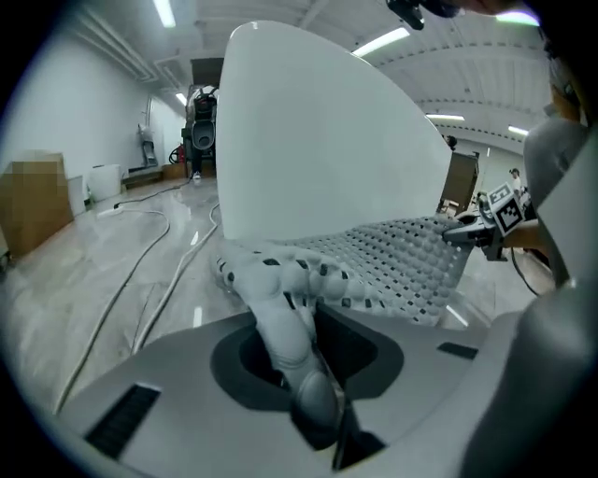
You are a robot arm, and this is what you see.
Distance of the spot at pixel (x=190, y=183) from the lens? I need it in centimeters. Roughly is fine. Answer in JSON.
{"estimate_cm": 133}
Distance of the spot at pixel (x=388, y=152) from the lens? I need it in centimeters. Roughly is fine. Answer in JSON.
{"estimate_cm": 40}
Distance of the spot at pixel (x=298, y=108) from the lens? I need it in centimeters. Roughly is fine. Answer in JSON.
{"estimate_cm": 24}
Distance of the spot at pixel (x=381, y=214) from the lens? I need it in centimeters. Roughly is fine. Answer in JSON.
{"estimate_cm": 53}
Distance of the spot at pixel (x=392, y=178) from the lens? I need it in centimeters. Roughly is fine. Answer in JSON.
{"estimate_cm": 47}
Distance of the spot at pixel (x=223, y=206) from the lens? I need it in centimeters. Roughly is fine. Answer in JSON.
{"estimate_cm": 31}
